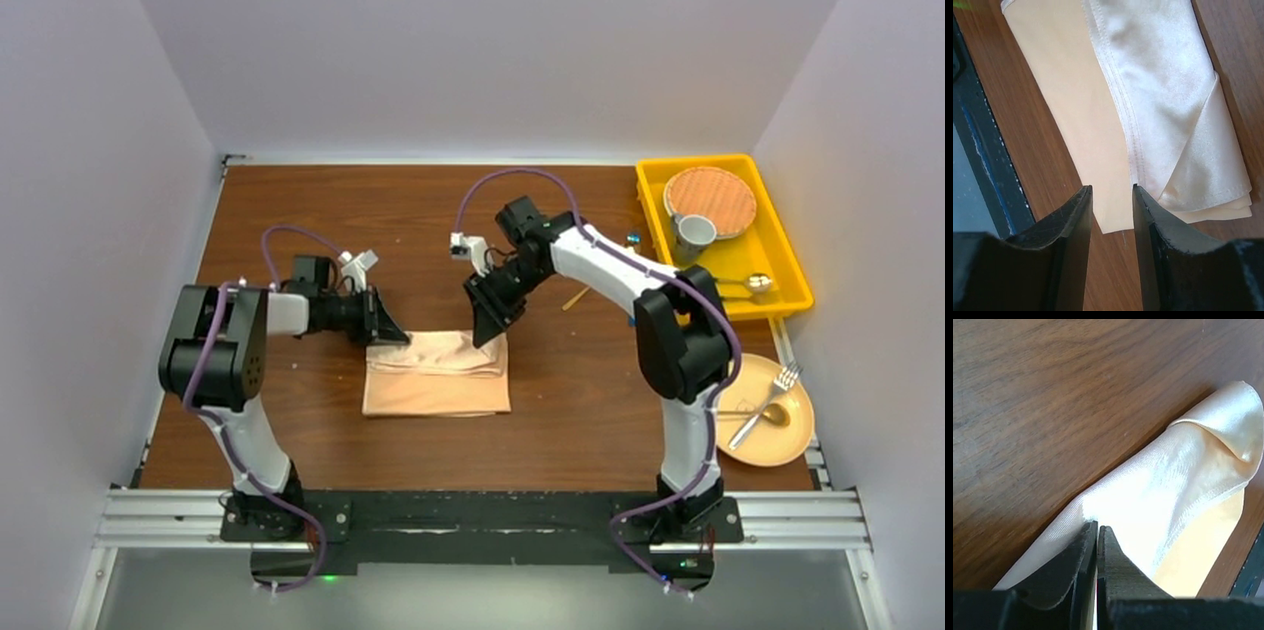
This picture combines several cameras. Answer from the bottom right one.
1. How far away along the pointing direction is the napkin at pixel column 1191, row 466 from the gripper fingertips?
2.5 in from the fingertips.
2. Please report the left/right offset of the napkin at pixel column 1191, row 466 from the gripper.
Probably 2.3 in right.
